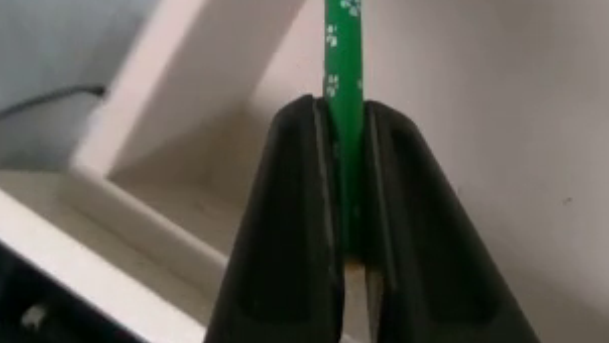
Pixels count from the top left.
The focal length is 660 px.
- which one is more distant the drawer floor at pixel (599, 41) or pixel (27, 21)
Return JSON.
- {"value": "pixel (27, 21)"}
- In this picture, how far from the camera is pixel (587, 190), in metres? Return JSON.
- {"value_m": 0.40}
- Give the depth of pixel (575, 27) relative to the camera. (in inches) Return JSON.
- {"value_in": 15}
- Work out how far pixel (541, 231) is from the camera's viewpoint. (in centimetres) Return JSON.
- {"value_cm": 40}
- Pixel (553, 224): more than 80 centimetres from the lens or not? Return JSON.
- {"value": false}
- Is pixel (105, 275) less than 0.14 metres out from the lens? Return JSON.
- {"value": false}
